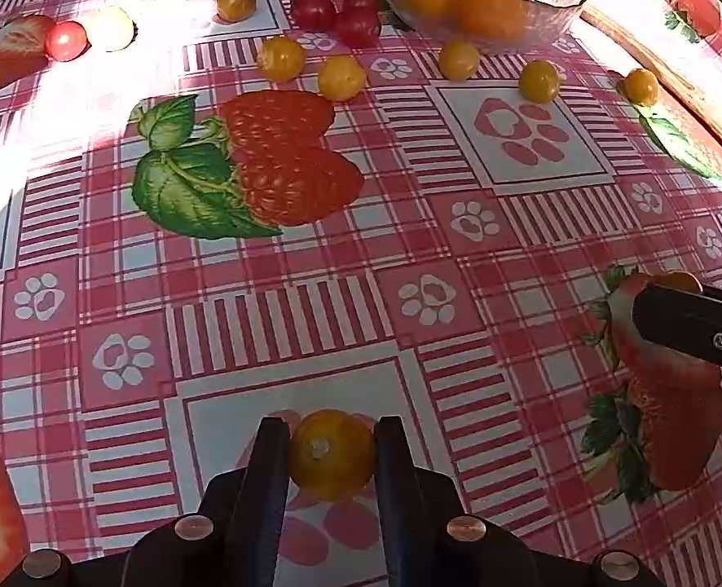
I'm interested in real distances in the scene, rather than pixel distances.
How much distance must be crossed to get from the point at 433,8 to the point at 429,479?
0.719ft

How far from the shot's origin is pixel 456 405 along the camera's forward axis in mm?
147

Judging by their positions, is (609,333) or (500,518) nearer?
(500,518)

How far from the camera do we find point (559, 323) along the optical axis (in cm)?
16.7

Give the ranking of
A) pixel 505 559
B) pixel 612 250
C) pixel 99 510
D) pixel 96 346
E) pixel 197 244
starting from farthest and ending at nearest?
1. pixel 612 250
2. pixel 197 244
3. pixel 96 346
4. pixel 99 510
5. pixel 505 559

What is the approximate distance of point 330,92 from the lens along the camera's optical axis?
19.8 cm

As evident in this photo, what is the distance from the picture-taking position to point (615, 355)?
0.16 m

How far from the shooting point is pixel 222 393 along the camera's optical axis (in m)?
0.14

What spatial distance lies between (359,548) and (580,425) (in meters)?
0.08

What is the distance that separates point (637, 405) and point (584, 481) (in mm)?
37

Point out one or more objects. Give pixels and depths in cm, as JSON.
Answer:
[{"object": "yellow cherry tomato", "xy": [332, 456], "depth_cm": 10.4}]

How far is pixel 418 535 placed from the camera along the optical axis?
0.233ft

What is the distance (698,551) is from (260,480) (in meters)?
0.16

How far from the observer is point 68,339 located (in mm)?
138

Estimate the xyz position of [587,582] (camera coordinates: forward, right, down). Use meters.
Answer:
(0.062, 0.035, 0.044)

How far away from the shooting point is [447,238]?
0.18 m

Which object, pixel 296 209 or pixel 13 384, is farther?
pixel 296 209

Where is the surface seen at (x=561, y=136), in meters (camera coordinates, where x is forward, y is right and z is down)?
(0.219, 0.096, -0.075)
